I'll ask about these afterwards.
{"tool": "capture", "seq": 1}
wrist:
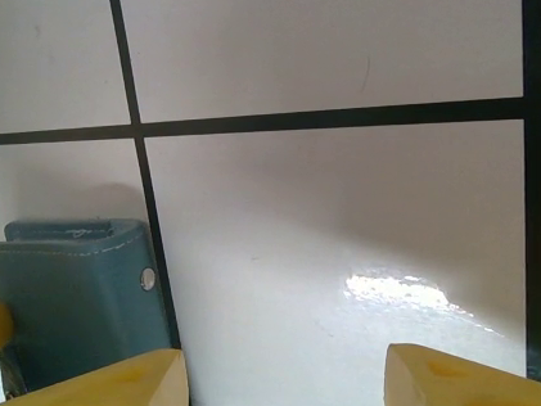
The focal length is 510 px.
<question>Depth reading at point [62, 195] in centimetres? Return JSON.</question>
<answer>{"result_cm": 16.9}</answer>
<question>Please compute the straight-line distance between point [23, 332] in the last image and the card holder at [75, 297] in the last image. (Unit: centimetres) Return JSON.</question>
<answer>{"result_cm": 3.9}</answer>
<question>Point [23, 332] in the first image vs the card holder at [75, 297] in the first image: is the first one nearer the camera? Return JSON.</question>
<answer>{"result": false}</answer>
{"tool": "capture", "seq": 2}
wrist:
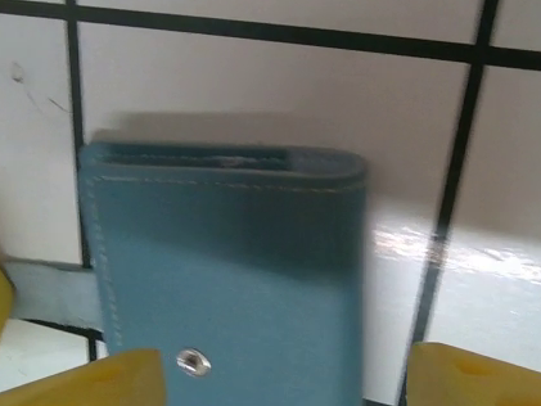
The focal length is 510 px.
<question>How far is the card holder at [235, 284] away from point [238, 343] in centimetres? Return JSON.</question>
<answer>{"result_cm": 1.7}</answer>
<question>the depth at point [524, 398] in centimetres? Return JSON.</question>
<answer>{"result_cm": 7.0}</answer>
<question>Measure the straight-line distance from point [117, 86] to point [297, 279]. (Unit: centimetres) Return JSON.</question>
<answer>{"result_cm": 6.8}</answer>
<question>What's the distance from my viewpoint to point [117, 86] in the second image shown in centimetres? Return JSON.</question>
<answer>{"result_cm": 13.2}</answer>
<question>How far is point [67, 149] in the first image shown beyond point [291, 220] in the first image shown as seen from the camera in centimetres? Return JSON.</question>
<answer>{"result_cm": 3.8}</answer>
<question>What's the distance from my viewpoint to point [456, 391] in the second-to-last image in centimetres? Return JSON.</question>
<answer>{"result_cm": 7.2}</answer>
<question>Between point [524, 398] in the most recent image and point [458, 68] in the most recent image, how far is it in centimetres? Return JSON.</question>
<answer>{"result_cm": 6.8}</answer>
